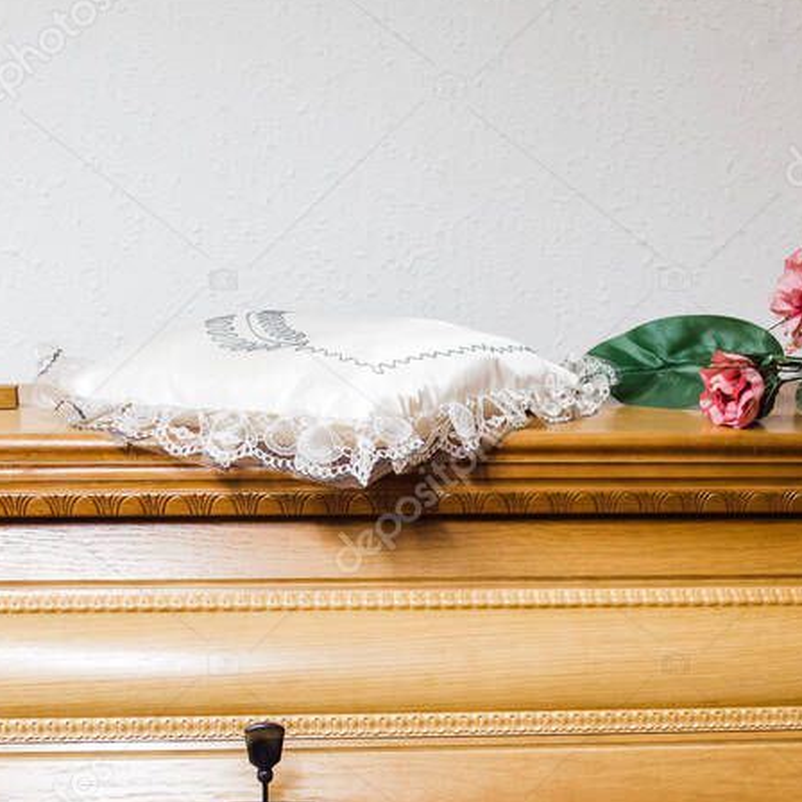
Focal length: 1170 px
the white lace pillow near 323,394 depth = 0.84 metres
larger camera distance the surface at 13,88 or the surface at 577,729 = the surface at 13,88
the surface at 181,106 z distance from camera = 1.32 metres
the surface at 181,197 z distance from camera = 1.34 metres
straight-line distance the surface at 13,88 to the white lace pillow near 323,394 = 0.71 metres
